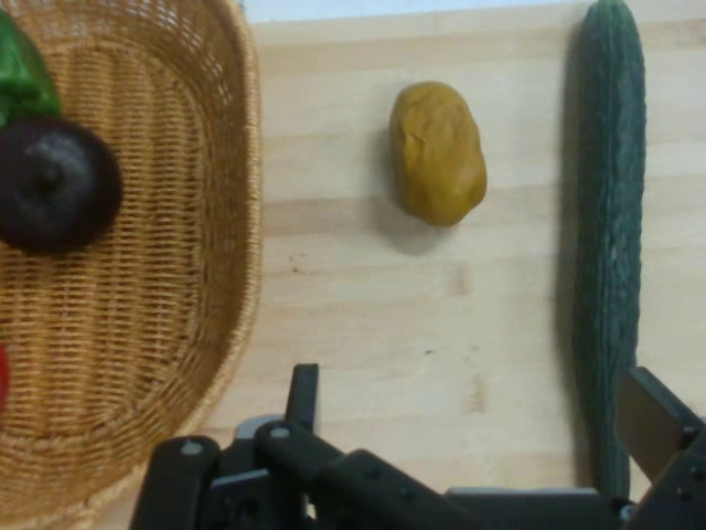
* **depth at the spot at pixel (598, 108):** 43.3 centimeters
* **depth at the spot at pixel (503, 146):** 45.3 centimeters
* **depth at the spot at pixel (237, 258):** 37.5 centimeters
